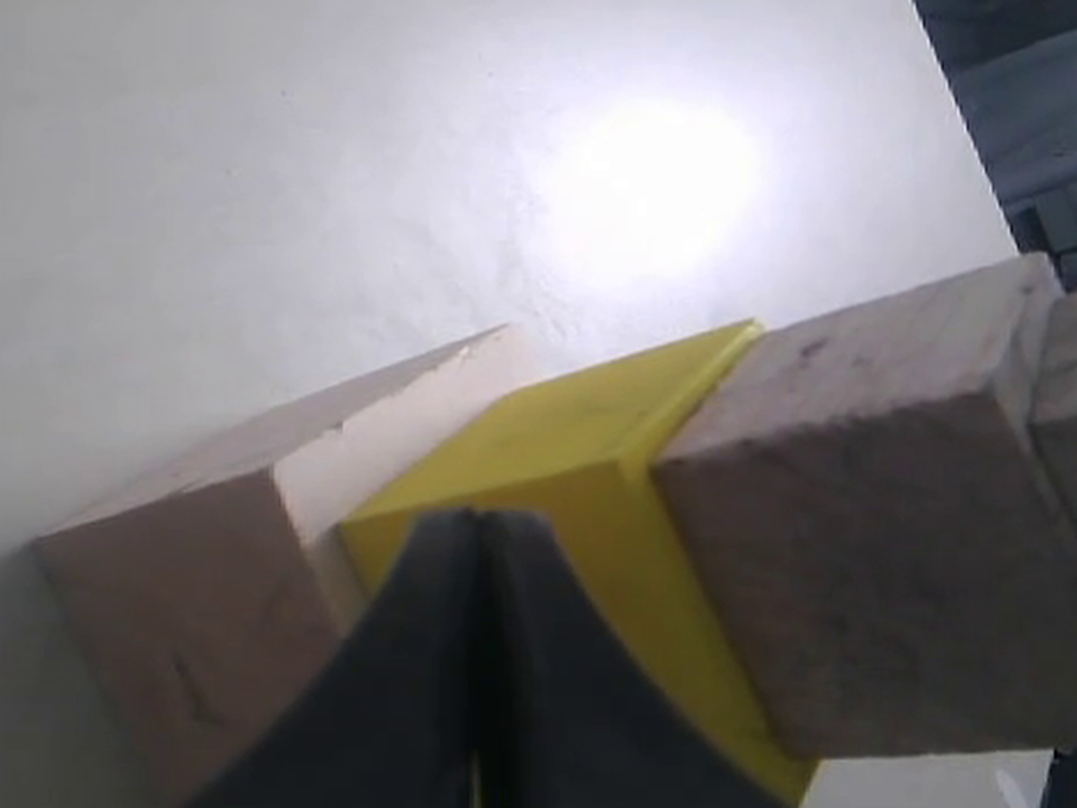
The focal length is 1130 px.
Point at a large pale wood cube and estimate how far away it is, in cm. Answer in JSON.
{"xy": [877, 530], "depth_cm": 14.8}
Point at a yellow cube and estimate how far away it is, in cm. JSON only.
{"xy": [564, 447], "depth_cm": 17.8}
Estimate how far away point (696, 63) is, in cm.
54.8
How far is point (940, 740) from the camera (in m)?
0.156
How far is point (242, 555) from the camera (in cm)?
19.9
